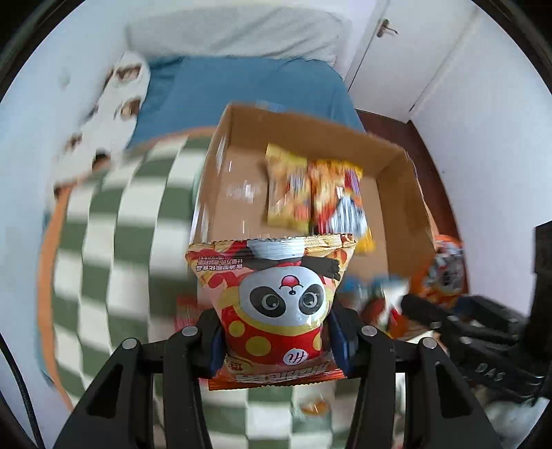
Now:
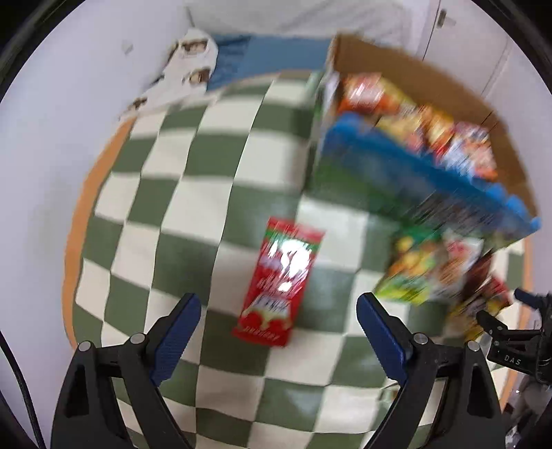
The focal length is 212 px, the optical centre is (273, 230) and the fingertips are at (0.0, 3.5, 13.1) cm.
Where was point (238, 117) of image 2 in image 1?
[146, 207]
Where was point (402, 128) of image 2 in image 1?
[291, 207]
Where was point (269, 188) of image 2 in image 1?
[175, 273]
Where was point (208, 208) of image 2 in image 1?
[135, 291]
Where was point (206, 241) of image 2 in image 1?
[139, 317]
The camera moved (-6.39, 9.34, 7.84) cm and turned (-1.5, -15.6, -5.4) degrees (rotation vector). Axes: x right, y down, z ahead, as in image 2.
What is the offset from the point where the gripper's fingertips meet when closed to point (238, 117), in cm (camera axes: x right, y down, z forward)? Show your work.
Same point in image 1: (146, 207)
Lens distortion: too large to triangulate
Depth ≈ 26.3 cm
Right of the camera ≈ -4.9 cm
Down from the camera ≈ -15.6 cm
Offset = (right, down, depth) − fingertips = (-4.9, -15.6, 26.3) − (0.0, 3.5, 13.1) = (-4.9, -19.1, 13.2) cm
Between the fingers? no
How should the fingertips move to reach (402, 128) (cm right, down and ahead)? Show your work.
Same point in image 1: (291, 207)
Lens distortion: too large to triangulate
Depth ≈ 22.6 cm
Right of the camera ≈ 17.8 cm
Down from the camera ≈ -13.9 cm
Offset = (right, down, depth) − fingertips = (17.8, -13.9, 22.6) − (0.0, 3.5, 13.1) = (17.8, -17.4, 9.5) cm
Between the fingers? no
